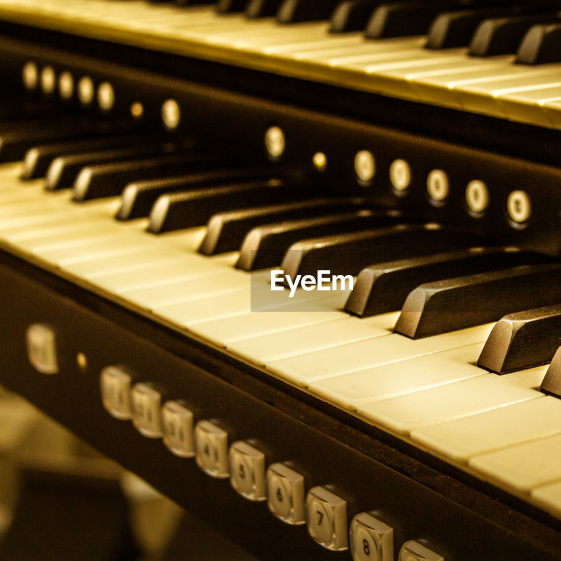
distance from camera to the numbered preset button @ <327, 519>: 450 mm.
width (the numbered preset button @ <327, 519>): 12 mm.
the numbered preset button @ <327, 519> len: 19 mm.
